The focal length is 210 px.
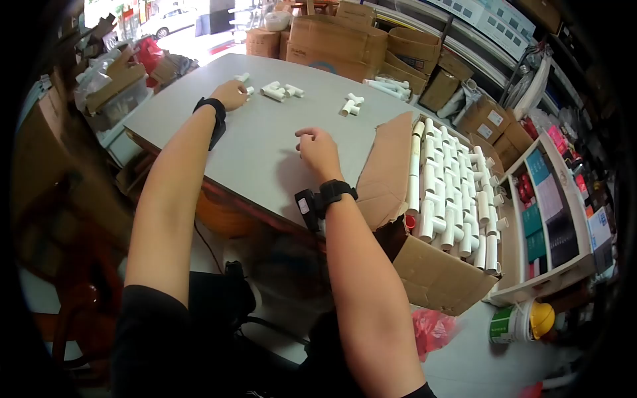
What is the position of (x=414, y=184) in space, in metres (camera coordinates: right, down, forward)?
(0.169, -0.026, 0.334)

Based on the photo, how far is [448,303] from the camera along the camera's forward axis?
0.30 metres

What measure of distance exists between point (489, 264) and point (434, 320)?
0.74m

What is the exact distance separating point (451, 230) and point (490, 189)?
202mm

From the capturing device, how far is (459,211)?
0.32 meters

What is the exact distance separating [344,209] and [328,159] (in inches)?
3.78

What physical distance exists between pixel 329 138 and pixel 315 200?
119mm

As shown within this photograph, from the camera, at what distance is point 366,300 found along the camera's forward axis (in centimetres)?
20.0

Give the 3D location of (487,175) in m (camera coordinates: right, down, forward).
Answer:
(0.416, -0.059, 0.376)

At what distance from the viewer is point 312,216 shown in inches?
12.57

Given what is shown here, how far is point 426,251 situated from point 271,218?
0.906 ft

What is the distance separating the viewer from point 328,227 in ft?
0.93

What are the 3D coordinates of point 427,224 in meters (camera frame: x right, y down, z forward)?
(0.173, 0.040, 0.294)

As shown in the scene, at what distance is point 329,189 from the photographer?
0.969 feet

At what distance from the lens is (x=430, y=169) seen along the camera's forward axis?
0.37 meters

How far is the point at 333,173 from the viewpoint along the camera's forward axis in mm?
310

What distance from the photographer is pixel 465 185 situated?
0.36m

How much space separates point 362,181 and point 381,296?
0.856ft
